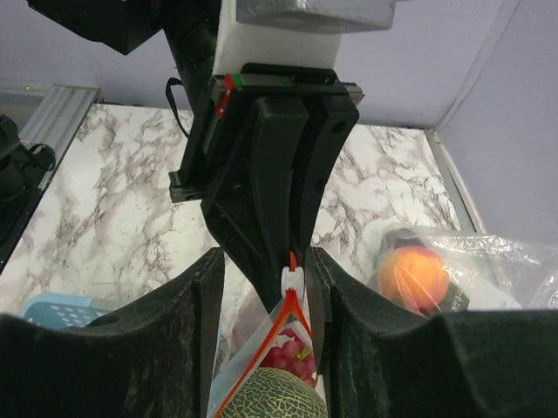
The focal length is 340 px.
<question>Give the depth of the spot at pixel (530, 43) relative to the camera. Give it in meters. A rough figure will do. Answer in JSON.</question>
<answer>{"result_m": 0.53}</answer>
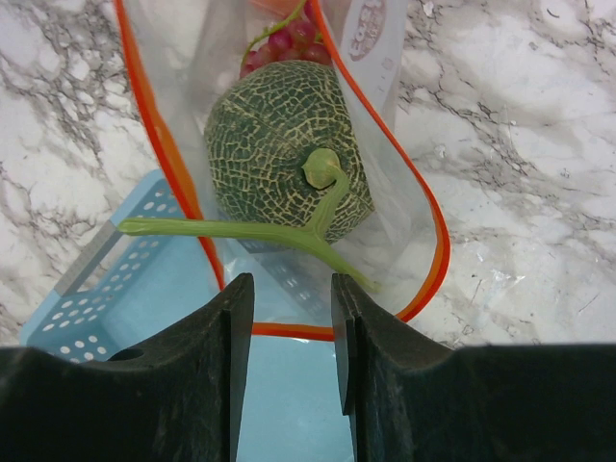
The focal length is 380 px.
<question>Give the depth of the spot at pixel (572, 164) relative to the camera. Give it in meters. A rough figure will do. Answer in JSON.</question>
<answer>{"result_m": 0.30}</answer>
